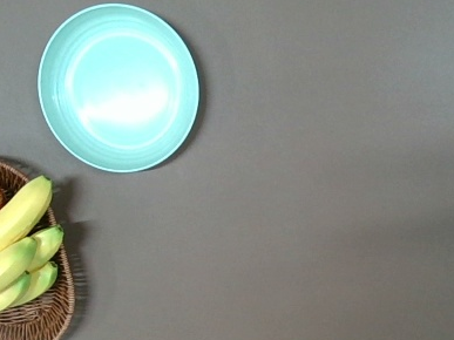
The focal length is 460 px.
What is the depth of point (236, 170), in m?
0.59
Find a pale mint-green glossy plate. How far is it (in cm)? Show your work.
Position in the image: (116, 77)
Edge pixels: (58, 28), (178, 147)
Span in the image = √((178 - 58)² + (147 - 28)²) = 169 px
Actual span ≈ 19.9 cm
Depth = focal length · actual span / span in the image = 460 · 19.9 / 169 = 54.2 cm
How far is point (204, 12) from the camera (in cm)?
55.3
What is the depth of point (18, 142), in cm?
59.1
